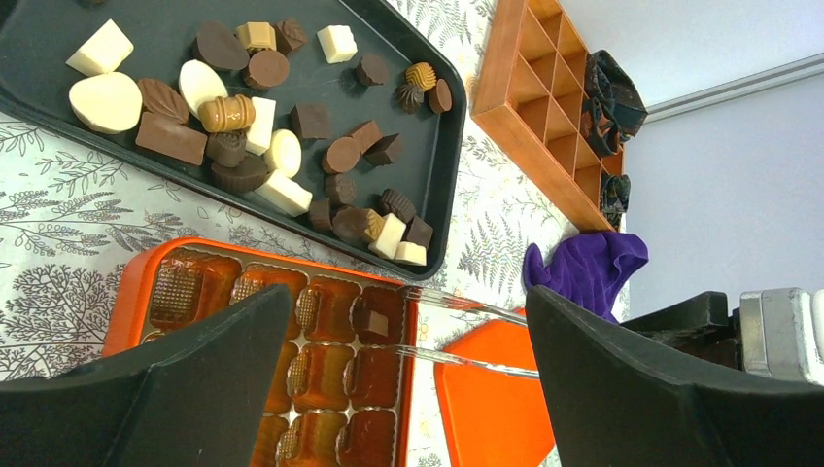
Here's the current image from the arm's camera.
1. What's the approach distance from the fingertips to the chocolate at (173, 140)?
A. 24.5 cm
B. 12.1 cm
B. 12.1 cm
2. Say whether the arm needs to shift left or right to align with the chocolate at (173, 140).
A. left
B. right
A. left
3. Should the end effector go left or right so it's aligned with the black tray at (47, 26)?
A. right
B. left
B. left
4. How far forward is the fern-printed table covering at (89, 209), measured from the fingertips along where the gripper points?
A. 14.6 cm
B. 7.7 cm
B. 7.7 cm
5. Estimate the distance between the camera and the black tray at (47, 26).
A. 50.6 cm
B. 33.7 cm
C. 22.5 cm
D. 75.9 cm
C. 22.5 cm
6. Could you work out how far sideways the hand needs to shift to line up with the fern-printed table covering at (89, 209)?
A. left 17.7 cm
B. right 17.7 cm
A. left 17.7 cm
